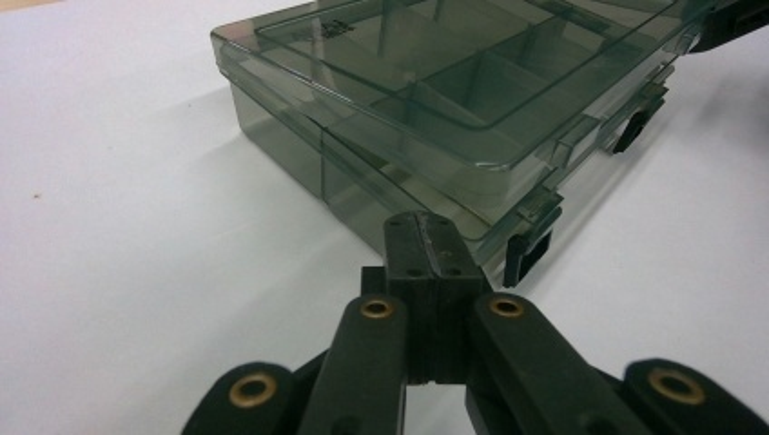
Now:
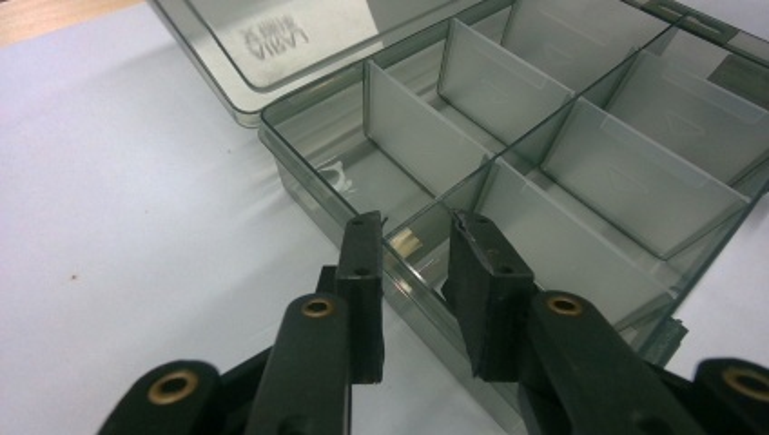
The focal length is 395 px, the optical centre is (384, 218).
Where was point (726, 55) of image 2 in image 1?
[602, 40]
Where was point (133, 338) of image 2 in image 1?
[95, 242]
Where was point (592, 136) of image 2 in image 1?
[498, 84]
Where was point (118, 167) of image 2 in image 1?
[82, 114]
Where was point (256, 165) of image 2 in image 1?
[217, 117]
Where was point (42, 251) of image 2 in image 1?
[2, 175]
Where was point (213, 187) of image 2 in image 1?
[174, 131]
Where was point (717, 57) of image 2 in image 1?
[595, 41]
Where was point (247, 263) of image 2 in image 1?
[206, 187]
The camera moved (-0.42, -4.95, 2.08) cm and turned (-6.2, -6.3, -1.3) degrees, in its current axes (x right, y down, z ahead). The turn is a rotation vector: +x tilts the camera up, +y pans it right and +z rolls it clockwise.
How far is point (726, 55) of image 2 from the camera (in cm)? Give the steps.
Same point in image 1: (602, 40)
Lens distortion: small
With the camera's turn undone = (602, 40) rotated by (6.2, 6.3, 1.3) degrees = (684, -24)
Parallax in y = -24 - 55 = -79 px
Pixels from centre = -24 - 218 = -242 px
Depth = (focal length * move down - pixels from centre * move ahead) / parallax = (395 * (-4.95) - (-242) * 2.08) / (-79) = (-1955.25 - (-503.36)) / (-79) = -1451.89 / (-79) = 18.4 cm
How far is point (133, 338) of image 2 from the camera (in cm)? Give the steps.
Same point in image 1: (95, 242)
Lens distortion: small
With the camera's turn undone = (95, 242) rotated by (6.2, 6.3, 1.3) degrees = (157, 193)
Parallax in y = 193 - 338 = -145 px
Pixels from centre = 193 - 218 = -25 px
Depth = (focal length * move down - pixels from centre * move ahead) / parallax = (395 * (-4.95) - (-25) * 2.08) / (-145) = (-1955.25 - (-52)) / (-145) = -1903.25 / (-145) = 13.1 cm
